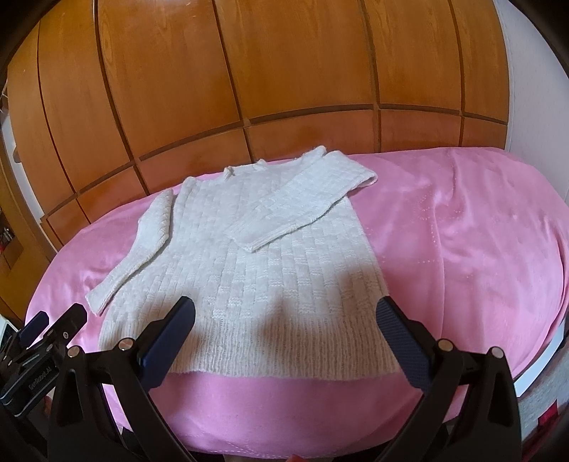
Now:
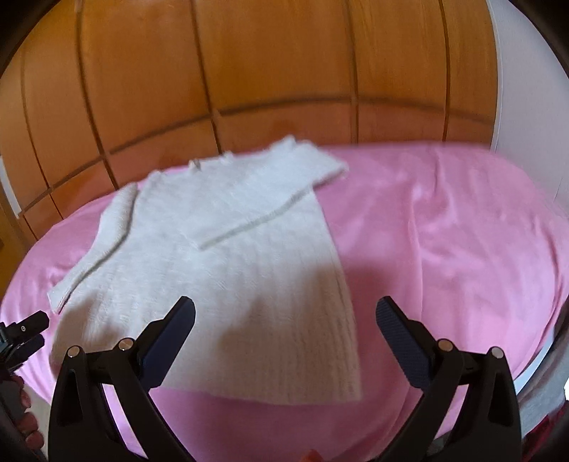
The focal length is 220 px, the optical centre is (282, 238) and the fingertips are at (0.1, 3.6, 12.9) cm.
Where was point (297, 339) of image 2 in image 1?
[347, 326]
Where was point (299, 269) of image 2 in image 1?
[344, 267]
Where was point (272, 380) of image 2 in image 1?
[329, 360]
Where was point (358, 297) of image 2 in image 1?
[394, 290]
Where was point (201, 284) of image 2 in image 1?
[258, 283]
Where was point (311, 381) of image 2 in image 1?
[360, 359]
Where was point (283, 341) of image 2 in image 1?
[336, 328]
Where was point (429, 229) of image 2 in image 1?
[449, 231]
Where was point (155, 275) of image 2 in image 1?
[209, 276]
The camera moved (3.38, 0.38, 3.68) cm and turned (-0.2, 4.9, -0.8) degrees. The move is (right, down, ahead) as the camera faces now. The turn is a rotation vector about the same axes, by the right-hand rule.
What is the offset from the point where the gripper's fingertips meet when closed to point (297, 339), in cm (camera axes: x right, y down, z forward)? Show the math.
Same point in image 1: (347, 326)
Lens distortion: too large to triangulate
Depth by eye ≈ 16.7 cm
Right of the camera ≈ 1.2 cm
Down from the camera ≈ 8.4 cm
Offset = (right, down, depth) − fingertips = (1.2, 8.4, 16.7) − (0.1, 3.6, 12.9) = (1.1, 4.8, 3.8) cm
Is that point where the fingertips would close? no
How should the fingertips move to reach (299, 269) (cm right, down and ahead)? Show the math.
Same point in image 1: (344, 267)
Lens distortion: small
Corrected for the turn = (344, 267) rotated by (0.2, -4.9, 0.8) degrees = (324, 266)
Shift in x = 324 − 299 = 25 px
Pixels from centre = 324 − 282 = 42 px
Depth = (focal length × move right − pixels from centre × move ahead) / shift = (220 × 3.38 − 42 × 3.68) / 25 = (743.6 − 154.56) / 25 = 589.04 / 25 = 23.6 cm
Right of the camera = (x − centre x) × depth / focal length = (299 − 282) × 23.6 / 220 = 1.8 cm
Down from the camera = (y − centre y) × depth / focal length = (269 − 238) × 23.6 / 220 = 3.3 cm
Offset = (right, down, depth) − fingertips = (1.8, 3.3, 23.6) − (0.1, 3.6, 12.9) = (1.7, -0.3, 10.7) cm
Is that point where the fingertips would close? no
